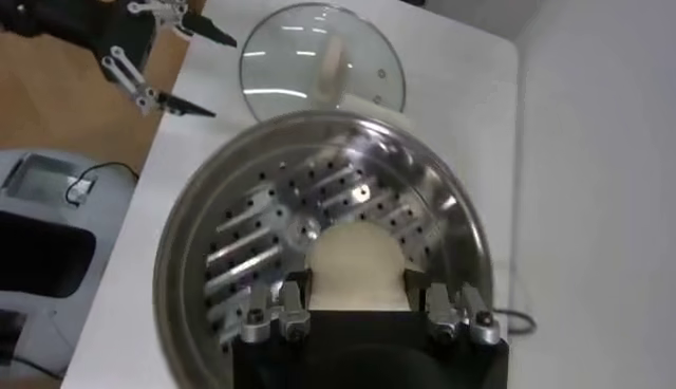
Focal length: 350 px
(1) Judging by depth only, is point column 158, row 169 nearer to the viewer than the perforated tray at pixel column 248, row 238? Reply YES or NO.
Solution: NO
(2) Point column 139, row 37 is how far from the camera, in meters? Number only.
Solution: 0.347
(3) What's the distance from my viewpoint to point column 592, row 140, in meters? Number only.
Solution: 0.483
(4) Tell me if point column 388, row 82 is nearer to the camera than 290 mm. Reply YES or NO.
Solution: NO
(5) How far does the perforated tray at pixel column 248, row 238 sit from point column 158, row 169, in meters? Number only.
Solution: 0.243
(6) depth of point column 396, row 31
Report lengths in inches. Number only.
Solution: 24.9
